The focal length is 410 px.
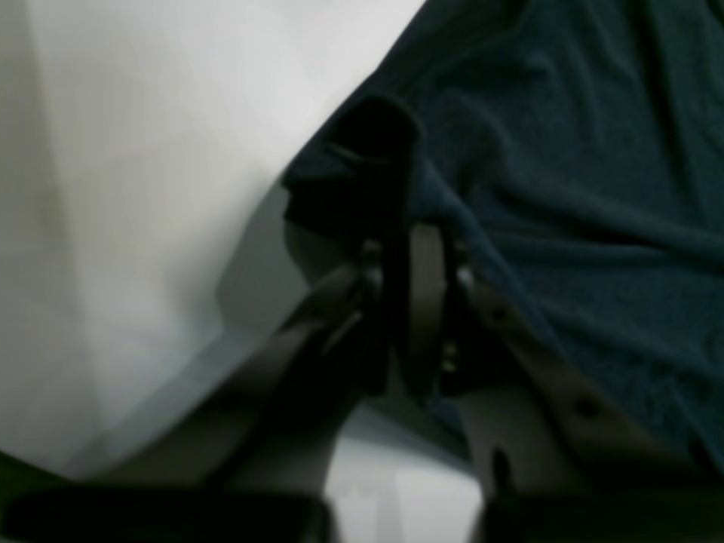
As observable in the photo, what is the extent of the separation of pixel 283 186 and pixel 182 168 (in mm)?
40

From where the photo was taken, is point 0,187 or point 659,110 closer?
point 0,187

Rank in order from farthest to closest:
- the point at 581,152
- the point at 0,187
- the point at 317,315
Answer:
the point at 581,152 → the point at 0,187 → the point at 317,315

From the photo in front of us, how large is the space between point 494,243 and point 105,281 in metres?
0.177

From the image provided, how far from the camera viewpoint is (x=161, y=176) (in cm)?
17.9

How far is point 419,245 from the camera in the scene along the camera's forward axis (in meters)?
0.101

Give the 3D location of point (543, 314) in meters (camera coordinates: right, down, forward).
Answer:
(0.100, 0.024, 0.217)

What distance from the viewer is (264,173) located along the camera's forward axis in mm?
186

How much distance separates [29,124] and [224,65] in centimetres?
7.5

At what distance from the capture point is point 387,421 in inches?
8.23

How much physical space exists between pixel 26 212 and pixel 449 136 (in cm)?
18.0

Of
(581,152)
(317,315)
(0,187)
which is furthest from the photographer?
(581,152)

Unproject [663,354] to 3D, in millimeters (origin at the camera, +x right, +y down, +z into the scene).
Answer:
(182, 50, 227)

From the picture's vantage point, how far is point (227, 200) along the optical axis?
0.185 metres

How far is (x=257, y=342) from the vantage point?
7.61 inches

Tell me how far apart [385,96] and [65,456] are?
207 millimetres

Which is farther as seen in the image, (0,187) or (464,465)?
(464,465)

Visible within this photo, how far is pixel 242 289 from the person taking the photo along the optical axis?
19.0 cm

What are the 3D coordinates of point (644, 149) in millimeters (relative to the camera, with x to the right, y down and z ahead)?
(166, -72, 224)

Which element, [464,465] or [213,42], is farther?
[464,465]

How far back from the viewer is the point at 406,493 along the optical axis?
0.215 meters

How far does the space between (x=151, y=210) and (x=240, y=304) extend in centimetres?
5.2

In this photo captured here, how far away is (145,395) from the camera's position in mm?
187
